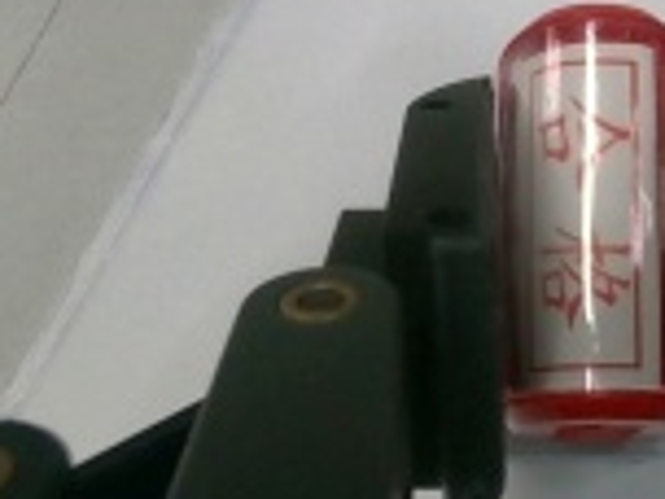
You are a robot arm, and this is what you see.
1. Which has the lower depth value, pixel 325,102 or the red stamp @ 597,225? Answer in a sentence.
It looks like the red stamp @ 597,225 is nearer.
2. Quick one: depth of pixel 264,67, in cm? Answer in a sentence.
It's roughly 15.5cm from the lens.
3. is pixel 72,203 closer than 7cm to the camera
no
4. How far is it from the red stamp @ 597,225 over to pixel 522,291, in cm? Tell me briefly.
About 1.1cm apart.
